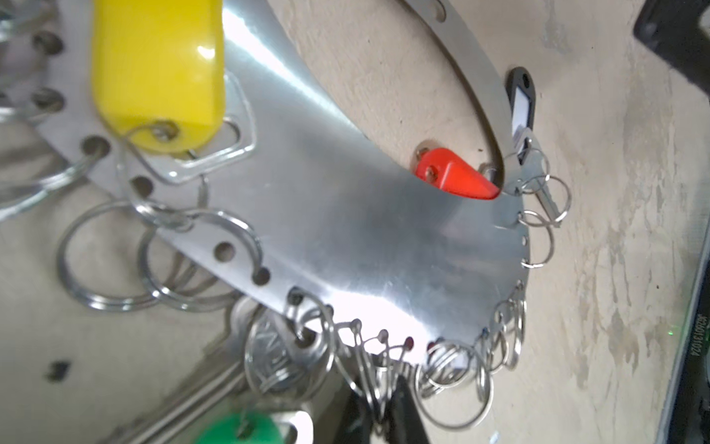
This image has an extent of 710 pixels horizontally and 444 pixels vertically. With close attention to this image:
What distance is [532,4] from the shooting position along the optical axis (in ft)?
0.530

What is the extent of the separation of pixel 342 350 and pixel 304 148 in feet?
0.175

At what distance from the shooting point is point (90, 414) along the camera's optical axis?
7.2 cm

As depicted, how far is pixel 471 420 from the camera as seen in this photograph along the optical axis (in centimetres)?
12.7

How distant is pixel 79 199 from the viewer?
0.071m

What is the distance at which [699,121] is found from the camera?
0.328 m

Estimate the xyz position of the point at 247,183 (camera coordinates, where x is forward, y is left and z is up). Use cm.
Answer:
(8.4, 2.6, 0.9)

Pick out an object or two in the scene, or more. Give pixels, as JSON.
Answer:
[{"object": "small split rings", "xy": [442, 370]}]

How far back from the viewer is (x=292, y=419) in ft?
0.300

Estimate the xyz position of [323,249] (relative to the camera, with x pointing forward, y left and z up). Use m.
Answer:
(0.094, 0.008, -0.007)

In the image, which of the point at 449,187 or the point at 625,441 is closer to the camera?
the point at 449,187

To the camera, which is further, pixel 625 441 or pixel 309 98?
pixel 625 441

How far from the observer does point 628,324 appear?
0.205 meters

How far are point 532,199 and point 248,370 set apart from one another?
0.137 metres

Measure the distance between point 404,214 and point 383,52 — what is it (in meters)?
0.052

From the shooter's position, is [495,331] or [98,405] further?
[495,331]

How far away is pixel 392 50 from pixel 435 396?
11.4 centimetres

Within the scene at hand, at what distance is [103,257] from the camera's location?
0.240 ft
